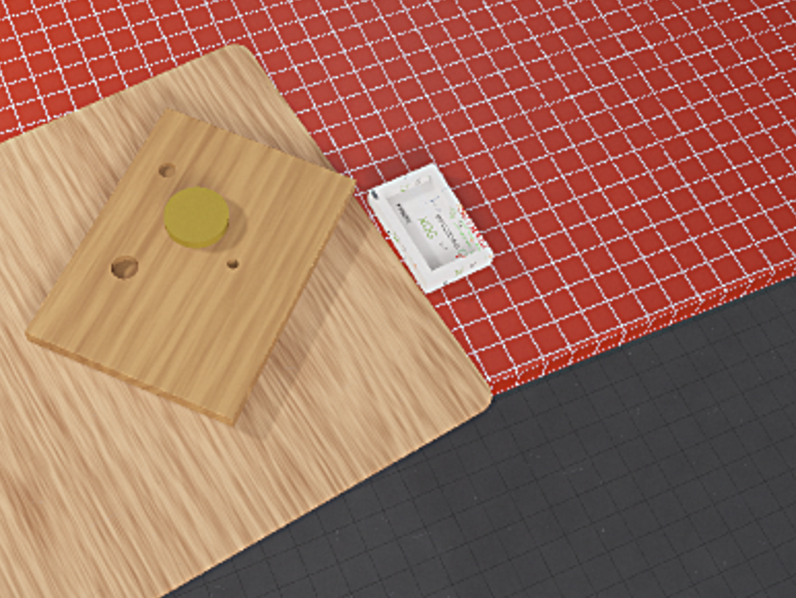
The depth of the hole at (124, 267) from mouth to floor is 0.6 cm.
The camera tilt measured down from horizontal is 62 degrees.
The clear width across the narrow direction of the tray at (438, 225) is 3.8 cm.
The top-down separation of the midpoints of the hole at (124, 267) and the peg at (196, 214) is 6.0 cm.
